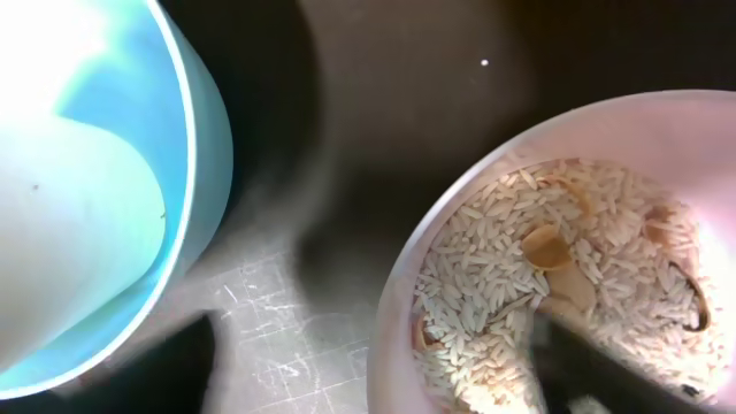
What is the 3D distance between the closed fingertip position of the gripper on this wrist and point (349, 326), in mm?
34

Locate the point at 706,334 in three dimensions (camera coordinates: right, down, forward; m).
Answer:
(0.103, 0.039, 0.112)

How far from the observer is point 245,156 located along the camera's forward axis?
4.98 inches

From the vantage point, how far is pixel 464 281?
111mm

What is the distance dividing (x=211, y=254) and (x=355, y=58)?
8.3cm

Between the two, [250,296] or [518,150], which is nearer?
[518,150]

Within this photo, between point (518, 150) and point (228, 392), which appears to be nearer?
point (518, 150)

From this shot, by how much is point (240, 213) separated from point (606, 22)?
13.2 cm

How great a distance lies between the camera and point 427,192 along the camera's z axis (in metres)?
0.12

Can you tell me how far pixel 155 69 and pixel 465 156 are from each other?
0.350 feet

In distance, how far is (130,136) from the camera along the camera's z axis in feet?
0.41

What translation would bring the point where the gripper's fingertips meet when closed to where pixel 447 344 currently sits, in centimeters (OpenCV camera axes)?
(2.5, 0.6, 1.5)

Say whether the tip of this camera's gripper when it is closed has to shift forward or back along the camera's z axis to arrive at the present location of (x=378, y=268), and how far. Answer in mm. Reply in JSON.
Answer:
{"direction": "forward", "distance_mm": 31}

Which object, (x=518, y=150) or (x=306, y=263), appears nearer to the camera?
(x=518, y=150)

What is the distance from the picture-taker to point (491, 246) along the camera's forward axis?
11.0 cm

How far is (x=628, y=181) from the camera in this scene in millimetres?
105

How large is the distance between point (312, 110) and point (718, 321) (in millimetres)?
141

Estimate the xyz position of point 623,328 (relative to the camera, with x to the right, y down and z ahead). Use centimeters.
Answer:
(7.7, 3.7, 11.0)

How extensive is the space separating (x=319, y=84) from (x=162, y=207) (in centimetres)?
6.7

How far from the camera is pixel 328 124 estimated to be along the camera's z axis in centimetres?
12.3

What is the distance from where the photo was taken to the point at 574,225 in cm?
10.9

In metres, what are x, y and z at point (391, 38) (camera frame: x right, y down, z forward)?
(0.009, -0.054, 0.119)

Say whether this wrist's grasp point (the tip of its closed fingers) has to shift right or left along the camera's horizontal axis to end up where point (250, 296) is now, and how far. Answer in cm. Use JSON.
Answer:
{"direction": "left", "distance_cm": 4.0}

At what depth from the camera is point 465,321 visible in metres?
0.11

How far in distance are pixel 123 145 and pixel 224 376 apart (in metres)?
0.09
